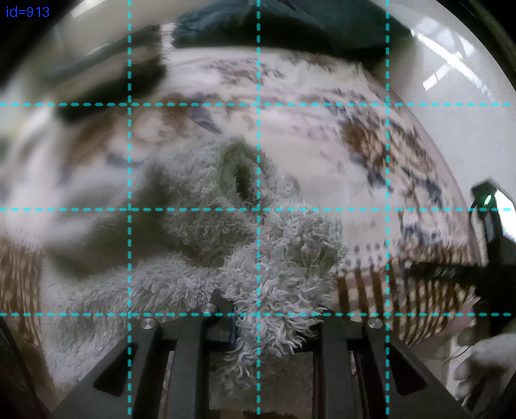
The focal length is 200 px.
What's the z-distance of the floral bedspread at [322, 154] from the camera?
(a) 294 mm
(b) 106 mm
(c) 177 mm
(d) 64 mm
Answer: a
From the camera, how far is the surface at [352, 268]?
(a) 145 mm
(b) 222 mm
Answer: b
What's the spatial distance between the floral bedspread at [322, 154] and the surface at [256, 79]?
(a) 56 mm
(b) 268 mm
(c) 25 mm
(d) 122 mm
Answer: b
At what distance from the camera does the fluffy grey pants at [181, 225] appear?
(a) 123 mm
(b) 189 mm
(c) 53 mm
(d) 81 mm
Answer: a
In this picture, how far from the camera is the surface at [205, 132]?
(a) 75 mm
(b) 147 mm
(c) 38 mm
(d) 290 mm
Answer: d
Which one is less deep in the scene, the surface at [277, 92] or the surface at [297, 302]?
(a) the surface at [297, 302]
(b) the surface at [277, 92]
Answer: a
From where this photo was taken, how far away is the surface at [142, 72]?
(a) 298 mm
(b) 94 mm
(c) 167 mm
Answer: a
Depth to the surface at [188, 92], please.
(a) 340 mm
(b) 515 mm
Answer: a
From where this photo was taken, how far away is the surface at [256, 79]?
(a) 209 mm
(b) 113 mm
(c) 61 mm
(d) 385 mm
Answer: d
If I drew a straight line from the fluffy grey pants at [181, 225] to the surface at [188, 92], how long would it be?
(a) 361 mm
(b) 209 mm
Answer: a
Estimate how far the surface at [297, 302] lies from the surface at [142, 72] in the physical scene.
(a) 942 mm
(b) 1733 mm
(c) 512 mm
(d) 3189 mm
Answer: c
